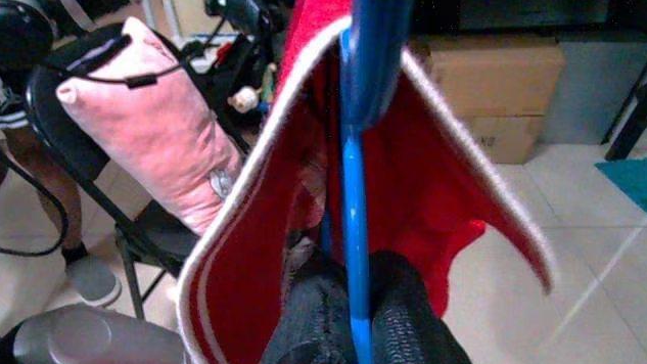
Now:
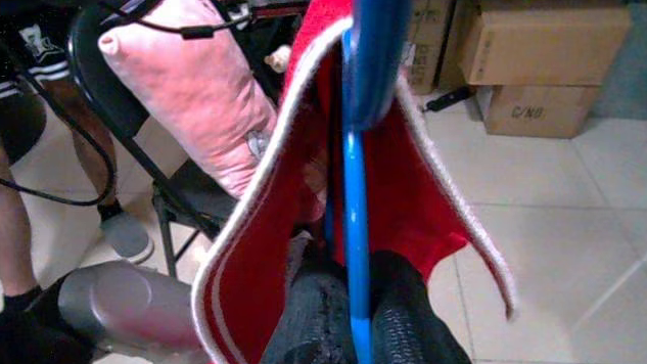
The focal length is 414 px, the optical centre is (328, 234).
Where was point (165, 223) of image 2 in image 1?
[129, 264]
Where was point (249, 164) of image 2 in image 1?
[213, 202]
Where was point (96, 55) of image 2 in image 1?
[55, 104]
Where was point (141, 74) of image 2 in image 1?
[100, 120]
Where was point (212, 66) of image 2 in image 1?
[171, 111]
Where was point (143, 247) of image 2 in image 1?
[110, 290]
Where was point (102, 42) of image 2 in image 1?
[60, 92]
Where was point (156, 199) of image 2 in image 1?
[120, 241]
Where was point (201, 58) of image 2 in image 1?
[160, 103]
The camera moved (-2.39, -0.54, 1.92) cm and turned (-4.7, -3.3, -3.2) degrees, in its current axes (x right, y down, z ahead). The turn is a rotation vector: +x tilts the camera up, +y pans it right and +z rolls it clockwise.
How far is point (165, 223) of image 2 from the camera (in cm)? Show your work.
Same point in image 1: (129, 264)
Lens distortion: small
With the camera's turn undone = (129, 264) rotated by (4.7, 3.3, 3.2) degrees = (157, 219)
Shift in x = 157 - 165 = -8 px, too small to triangulate
Estimated depth ≈ 84.2 cm
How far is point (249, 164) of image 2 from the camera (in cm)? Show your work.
Same point in image 1: (213, 202)
Lens distortion: small
With the camera's turn undone = (213, 202) rotated by (4.7, 3.3, 3.2) degrees = (240, 163)
Shift in x = 240 - 249 = -9 px, too small to triangulate
Estimated depth ≈ 85.9 cm
